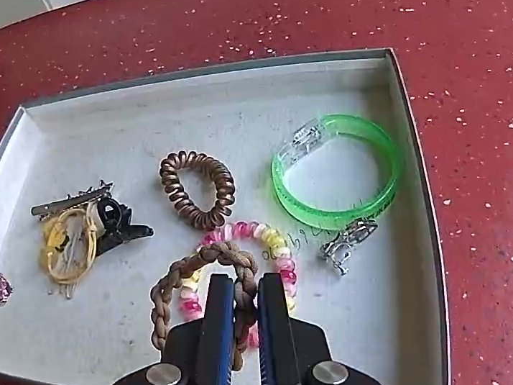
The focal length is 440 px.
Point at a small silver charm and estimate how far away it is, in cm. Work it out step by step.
Pixel: (358, 229)
Edges: (331, 262), (371, 219)
Span in the image = √((371 - 331)² + (262 - 219)²) = 59 px
Real span ≈ 3.1 cm
Depth = focal length · real span / span in the image = 440 · 3.1 / 59 = 23.1 cm
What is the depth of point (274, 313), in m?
0.102
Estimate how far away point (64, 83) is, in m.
0.394
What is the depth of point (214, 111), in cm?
31.1
